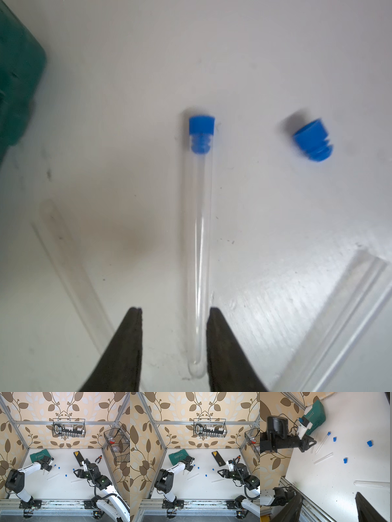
The tiny bright blue plastic stopper located at (202, 133) sits 5.3 inches from the camera.
The z-distance from the camera to the spot at (38, 323) is 6.3 inches.
The scene depth at the spot at (275, 202) is 5.7 inches.
The estimated depth of the spot at (191, 214) from the camera is 5.9 inches.
In this image, the depth of the spot at (291, 71) is roughly 5.6 inches.
The distance from the camera to the spot at (14, 21) is 4.7 inches.
